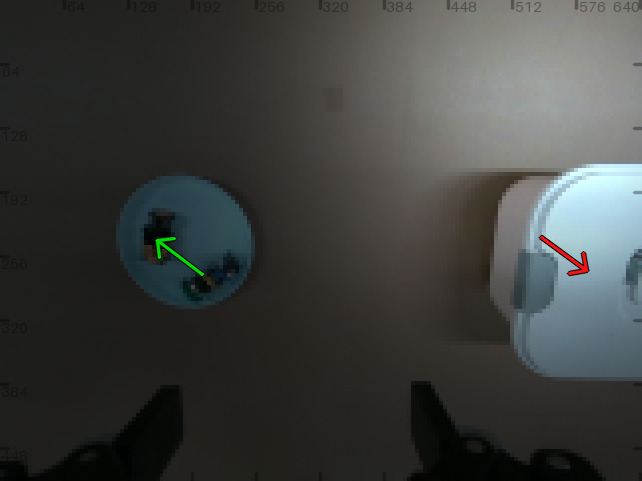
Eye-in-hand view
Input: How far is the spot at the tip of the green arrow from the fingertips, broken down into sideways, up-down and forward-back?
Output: You'd move 21.1 centimetres left, 3.7 centimetres up and 35.2 centimetres forward.
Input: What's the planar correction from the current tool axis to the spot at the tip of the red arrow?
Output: Shift it 28.3 centimetres right and 1.4 centimetres up.
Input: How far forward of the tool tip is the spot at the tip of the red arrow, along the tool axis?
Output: Roughly 23.9 centimetres ahead of the tips.
